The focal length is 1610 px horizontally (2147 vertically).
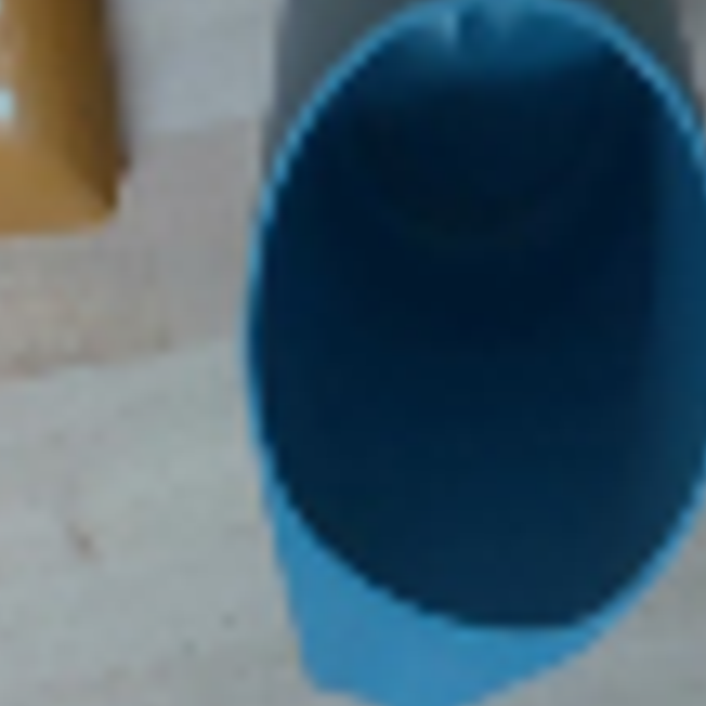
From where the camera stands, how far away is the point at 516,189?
35.1 cm

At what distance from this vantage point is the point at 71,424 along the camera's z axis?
1.215 feet

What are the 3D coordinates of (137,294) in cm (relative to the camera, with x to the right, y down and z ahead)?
(-4.7, -0.9, 35.9)

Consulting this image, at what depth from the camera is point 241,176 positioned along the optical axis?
13.73 inches

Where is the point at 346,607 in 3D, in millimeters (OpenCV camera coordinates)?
(-1, 32, 273)

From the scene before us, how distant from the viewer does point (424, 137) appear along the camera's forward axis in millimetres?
349

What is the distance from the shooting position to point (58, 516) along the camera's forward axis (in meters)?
0.379

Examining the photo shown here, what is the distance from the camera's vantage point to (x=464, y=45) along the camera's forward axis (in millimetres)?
342

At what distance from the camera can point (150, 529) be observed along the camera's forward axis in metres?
0.379

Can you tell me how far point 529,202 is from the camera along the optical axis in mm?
352

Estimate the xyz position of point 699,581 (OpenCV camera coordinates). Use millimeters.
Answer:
(82, 41, 378)

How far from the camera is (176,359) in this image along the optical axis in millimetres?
364
